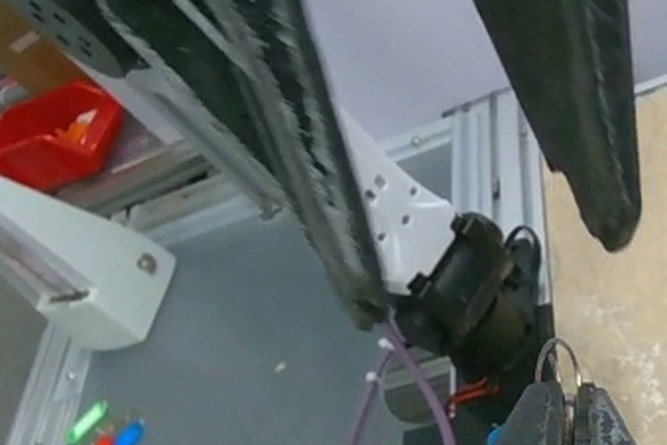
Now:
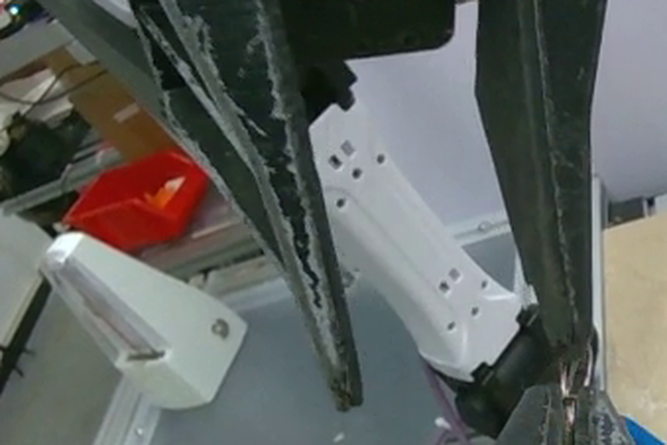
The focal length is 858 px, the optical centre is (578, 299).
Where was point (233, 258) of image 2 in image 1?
[159, 191]
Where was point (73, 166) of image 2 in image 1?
out of view
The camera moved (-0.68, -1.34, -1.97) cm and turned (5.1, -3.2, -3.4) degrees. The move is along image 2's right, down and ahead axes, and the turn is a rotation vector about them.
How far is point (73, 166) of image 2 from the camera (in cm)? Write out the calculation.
Match in image 1: out of view, so can't triangulate
Estimated depth ≈ 145.6 cm
